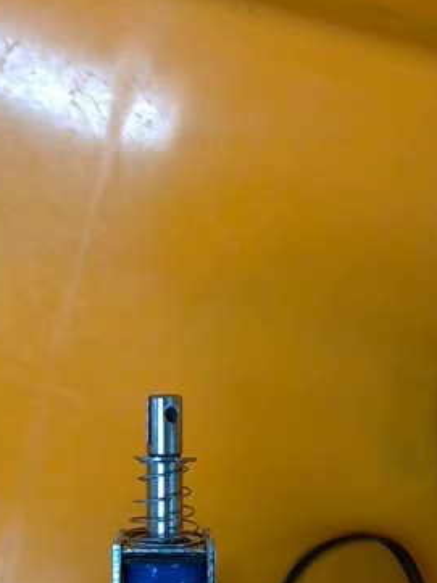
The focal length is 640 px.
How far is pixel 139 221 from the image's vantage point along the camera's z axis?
16.5 cm

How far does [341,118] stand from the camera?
164mm

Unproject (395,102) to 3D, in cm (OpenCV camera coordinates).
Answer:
(4.4, -4.7, 16.4)

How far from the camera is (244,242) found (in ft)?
0.546

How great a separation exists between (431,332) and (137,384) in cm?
7.8

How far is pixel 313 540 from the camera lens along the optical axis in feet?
0.571

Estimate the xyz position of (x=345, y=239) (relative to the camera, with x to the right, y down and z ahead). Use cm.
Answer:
(3.2, -1.3, 16.7)

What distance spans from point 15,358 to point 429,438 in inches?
4.48

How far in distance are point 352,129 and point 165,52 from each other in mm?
50

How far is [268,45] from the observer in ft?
0.533

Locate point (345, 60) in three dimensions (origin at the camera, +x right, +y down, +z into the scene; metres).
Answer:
(0.031, -0.057, 0.163)

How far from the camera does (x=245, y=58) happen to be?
162mm

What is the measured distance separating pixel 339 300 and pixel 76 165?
0.250 ft

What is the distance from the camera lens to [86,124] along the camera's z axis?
0.533ft

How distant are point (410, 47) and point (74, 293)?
0.340 feet

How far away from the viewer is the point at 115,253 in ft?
0.543

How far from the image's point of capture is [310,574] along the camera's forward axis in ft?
0.574

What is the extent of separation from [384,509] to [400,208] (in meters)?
0.081
